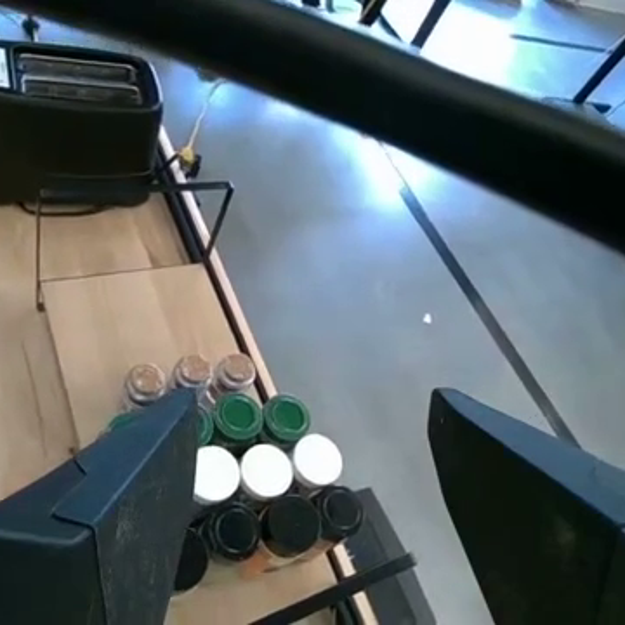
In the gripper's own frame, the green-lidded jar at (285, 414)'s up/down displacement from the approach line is 0.204 metres down.
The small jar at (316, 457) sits 0.393 metres from the gripper's fingertips.
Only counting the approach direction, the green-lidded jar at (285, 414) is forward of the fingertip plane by 0.343 metres.
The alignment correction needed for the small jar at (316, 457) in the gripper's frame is 0.034 metres right and 0.231 metres down.
